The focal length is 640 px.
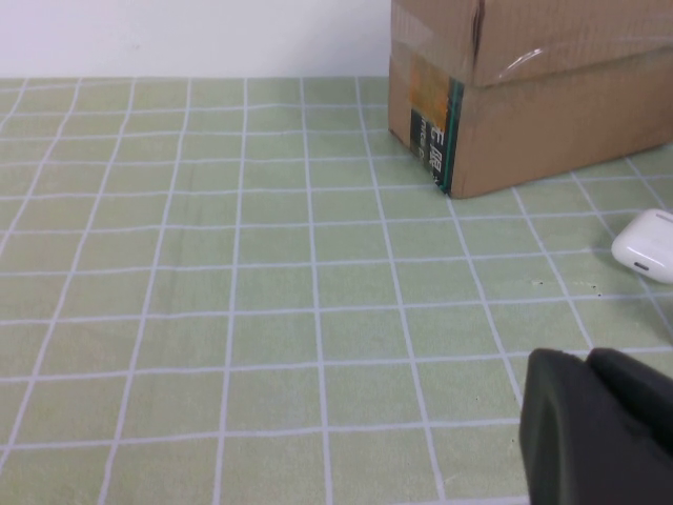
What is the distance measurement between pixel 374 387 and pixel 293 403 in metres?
0.042

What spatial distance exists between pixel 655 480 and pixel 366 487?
0.231 meters

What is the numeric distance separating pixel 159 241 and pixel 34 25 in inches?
11.02

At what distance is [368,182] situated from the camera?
466 millimetres

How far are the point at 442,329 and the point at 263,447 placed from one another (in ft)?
0.392

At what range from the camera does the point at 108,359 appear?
13.42 inches

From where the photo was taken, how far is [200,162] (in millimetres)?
487

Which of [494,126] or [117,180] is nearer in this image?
[494,126]

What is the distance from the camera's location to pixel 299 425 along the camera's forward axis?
309 millimetres

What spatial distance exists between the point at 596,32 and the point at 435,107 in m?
0.105

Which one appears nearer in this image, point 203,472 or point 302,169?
point 203,472

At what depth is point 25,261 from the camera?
401mm

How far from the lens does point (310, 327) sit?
0.358 metres

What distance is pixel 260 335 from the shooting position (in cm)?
35.4

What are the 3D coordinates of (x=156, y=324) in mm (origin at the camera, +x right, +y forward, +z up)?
(-99, 360, -33)

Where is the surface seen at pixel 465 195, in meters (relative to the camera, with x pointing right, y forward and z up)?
(0.092, 0.444, 0.050)

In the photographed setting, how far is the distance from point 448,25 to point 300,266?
0.171m

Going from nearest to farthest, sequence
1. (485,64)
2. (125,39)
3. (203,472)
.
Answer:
(203,472) < (485,64) < (125,39)

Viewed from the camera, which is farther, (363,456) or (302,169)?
(302,169)

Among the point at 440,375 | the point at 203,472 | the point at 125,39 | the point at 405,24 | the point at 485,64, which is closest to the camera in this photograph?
the point at 203,472

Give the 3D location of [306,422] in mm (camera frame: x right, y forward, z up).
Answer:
(-13, 310, -76)

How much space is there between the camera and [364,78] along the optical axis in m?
0.590

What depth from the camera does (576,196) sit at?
45.2 cm
